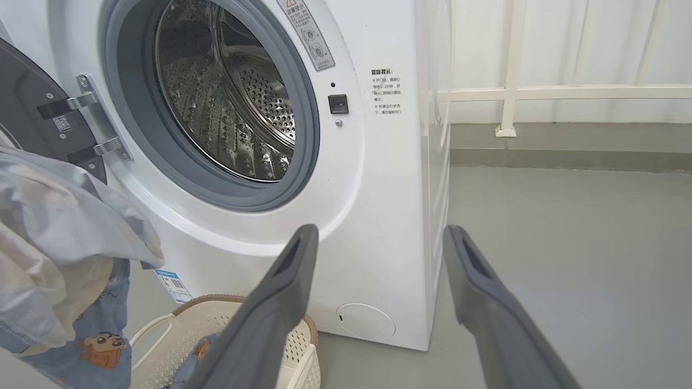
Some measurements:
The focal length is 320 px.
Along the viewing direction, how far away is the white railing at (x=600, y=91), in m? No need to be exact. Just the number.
0.88
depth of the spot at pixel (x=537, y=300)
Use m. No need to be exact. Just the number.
0.59
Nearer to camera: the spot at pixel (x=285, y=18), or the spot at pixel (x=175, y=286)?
spot at pixel (x=285, y=18)
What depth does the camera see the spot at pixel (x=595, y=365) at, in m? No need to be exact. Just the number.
0.47
